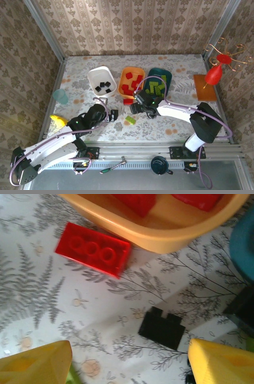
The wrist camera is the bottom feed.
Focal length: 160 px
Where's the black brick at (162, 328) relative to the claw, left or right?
right
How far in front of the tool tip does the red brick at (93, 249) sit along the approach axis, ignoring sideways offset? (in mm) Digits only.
73
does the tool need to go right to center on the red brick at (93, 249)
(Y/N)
N
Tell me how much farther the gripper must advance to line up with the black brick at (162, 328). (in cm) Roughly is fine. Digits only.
2
